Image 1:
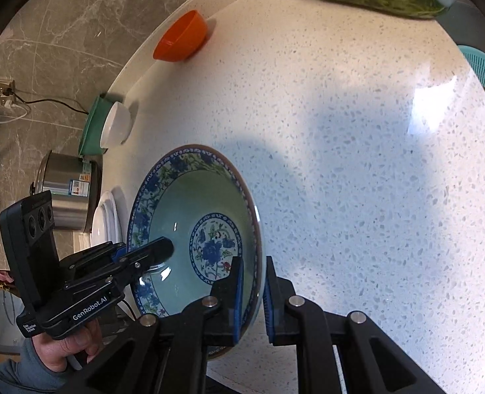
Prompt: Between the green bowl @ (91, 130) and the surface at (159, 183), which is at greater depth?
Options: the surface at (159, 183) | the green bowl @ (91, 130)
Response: the green bowl @ (91, 130)

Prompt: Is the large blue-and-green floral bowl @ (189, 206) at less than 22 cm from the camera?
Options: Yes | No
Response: Yes

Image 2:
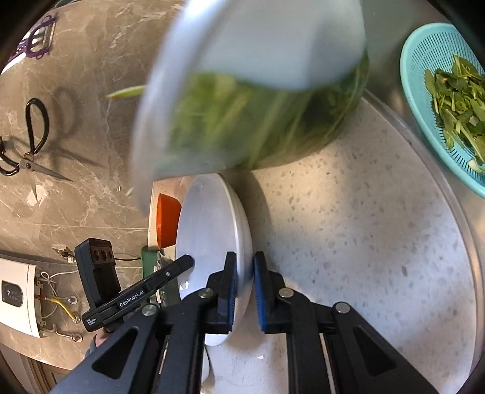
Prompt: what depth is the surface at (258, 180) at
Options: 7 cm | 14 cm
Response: 14 cm

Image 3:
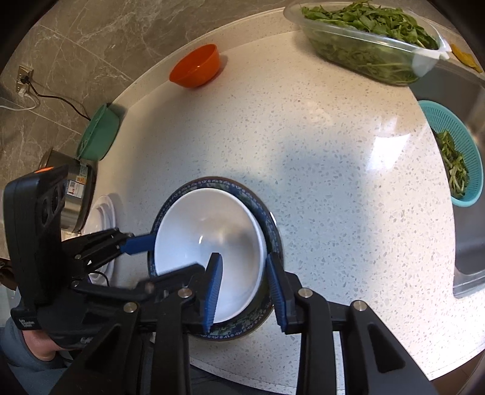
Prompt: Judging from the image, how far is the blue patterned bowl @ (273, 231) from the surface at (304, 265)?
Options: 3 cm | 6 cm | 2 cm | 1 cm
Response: 6 cm

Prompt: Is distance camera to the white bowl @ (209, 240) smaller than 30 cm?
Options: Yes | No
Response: Yes

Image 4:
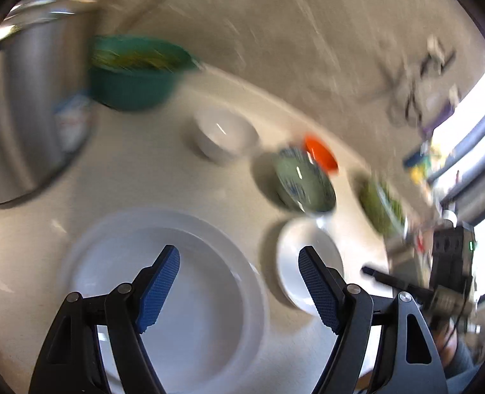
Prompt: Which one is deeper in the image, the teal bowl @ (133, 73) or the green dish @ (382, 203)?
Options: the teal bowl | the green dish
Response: the green dish

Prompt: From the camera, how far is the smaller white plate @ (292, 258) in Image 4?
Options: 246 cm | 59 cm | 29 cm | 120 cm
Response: 29 cm

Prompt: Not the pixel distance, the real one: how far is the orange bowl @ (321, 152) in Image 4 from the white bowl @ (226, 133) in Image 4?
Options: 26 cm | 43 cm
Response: 26 cm

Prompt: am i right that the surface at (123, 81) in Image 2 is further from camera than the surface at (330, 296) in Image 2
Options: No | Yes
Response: Yes

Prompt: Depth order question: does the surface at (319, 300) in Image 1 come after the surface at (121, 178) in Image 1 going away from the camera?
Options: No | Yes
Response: No

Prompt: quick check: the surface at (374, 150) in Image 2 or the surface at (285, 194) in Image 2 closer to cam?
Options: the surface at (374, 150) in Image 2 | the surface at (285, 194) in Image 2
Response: the surface at (374, 150) in Image 2

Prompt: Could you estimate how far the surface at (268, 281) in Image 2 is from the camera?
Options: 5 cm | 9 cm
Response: 9 cm

